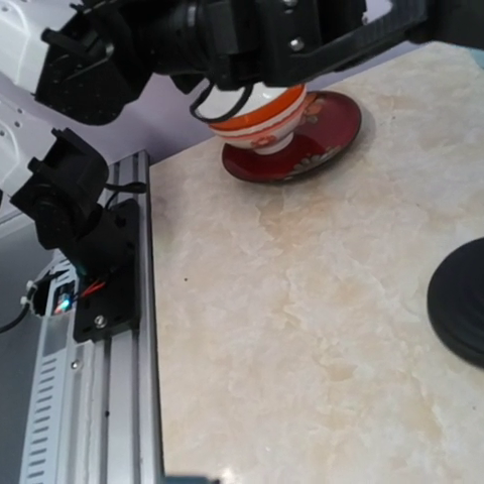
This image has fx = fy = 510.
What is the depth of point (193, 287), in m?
0.48
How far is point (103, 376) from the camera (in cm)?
44.7
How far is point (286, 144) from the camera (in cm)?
54.6
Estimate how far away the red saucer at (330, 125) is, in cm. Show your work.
Physical size ≈ 15.1 cm
Edge pixels: (238, 178), (357, 105)
Size in the image = √((357 - 238)² + (178 - 105)²) = 140 px
Depth = focal length × physical size / size in the image = 510 × 15.1 / 140 = 55.0 cm
